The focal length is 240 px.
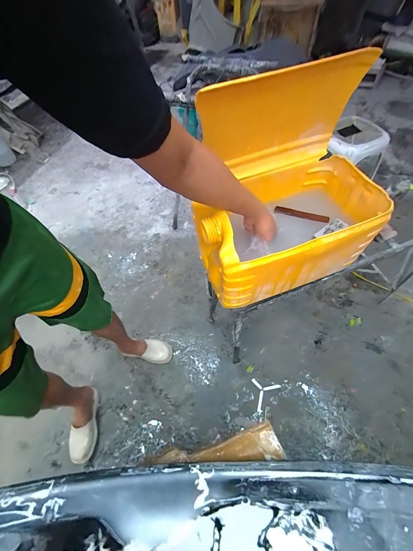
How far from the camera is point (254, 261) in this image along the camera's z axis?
1.515 ft

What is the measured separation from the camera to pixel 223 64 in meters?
1.201

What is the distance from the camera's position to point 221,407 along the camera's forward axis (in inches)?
41.53

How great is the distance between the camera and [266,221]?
53.8 cm

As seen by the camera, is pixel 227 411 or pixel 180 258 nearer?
pixel 227 411

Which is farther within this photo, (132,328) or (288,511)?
(132,328)

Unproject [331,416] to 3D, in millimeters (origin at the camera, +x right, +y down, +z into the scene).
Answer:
(512, 579, 994)

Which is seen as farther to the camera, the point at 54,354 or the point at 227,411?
the point at 54,354

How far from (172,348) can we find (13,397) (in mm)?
665

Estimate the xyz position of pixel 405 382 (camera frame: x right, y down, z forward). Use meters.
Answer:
(0.867, 0.464, 1.051)

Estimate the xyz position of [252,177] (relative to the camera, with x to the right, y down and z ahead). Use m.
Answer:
(0.119, -0.251, 0.620)

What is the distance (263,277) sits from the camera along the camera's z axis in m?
0.514

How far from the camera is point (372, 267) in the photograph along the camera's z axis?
121.5 centimetres

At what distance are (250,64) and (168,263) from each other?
3.560 ft

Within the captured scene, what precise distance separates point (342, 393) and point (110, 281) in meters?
1.334

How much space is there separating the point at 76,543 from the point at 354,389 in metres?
1.128

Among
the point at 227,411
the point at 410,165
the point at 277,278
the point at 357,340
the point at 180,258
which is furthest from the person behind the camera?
the point at 410,165

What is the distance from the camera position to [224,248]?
1.508ft

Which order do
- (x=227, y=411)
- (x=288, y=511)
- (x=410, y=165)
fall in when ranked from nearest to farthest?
(x=288, y=511)
(x=227, y=411)
(x=410, y=165)

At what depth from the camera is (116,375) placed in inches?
45.94

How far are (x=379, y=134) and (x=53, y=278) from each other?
166.8cm

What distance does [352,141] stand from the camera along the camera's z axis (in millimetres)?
1367

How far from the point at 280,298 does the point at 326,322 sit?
27.74 inches
